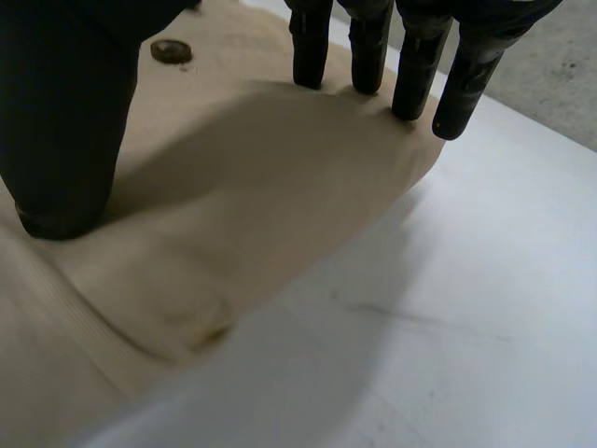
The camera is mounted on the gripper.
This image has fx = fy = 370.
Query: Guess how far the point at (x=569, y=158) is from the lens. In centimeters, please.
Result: 42.1 centimeters
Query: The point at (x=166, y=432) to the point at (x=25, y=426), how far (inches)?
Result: 1.3 inches
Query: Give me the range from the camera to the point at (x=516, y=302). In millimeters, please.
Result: 186 millimeters
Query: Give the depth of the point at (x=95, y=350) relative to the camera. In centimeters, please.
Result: 9.8 centimeters
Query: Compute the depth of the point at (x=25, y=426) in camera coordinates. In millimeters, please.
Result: 88 millimeters
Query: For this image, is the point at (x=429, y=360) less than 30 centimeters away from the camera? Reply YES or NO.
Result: YES
